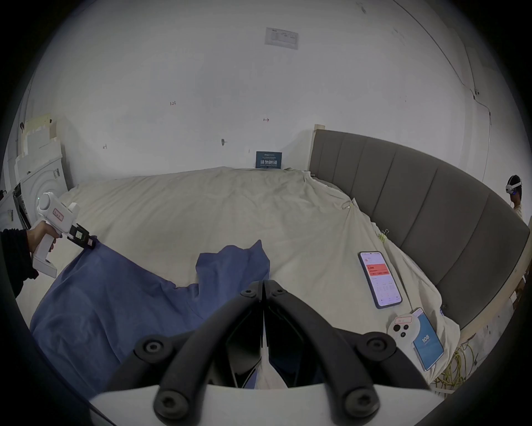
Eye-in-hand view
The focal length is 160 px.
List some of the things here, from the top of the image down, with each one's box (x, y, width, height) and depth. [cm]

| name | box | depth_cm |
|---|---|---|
| blue card | [255, 151, 27, 18] | 102.8 |
| smartphone | [359, 252, 43, 57] | 25.4 |

